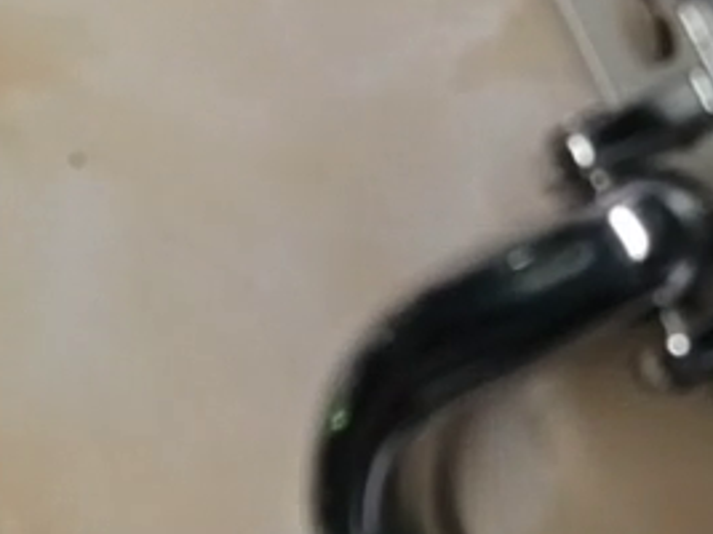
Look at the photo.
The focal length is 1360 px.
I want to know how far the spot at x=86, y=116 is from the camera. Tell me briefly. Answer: Around 11.3 centimetres.
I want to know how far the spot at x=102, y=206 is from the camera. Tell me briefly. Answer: Around 11.2 centimetres.
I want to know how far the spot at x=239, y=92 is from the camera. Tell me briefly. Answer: Around 11.5 centimetres.
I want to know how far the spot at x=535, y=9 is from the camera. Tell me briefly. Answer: Around 11.9 centimetres.
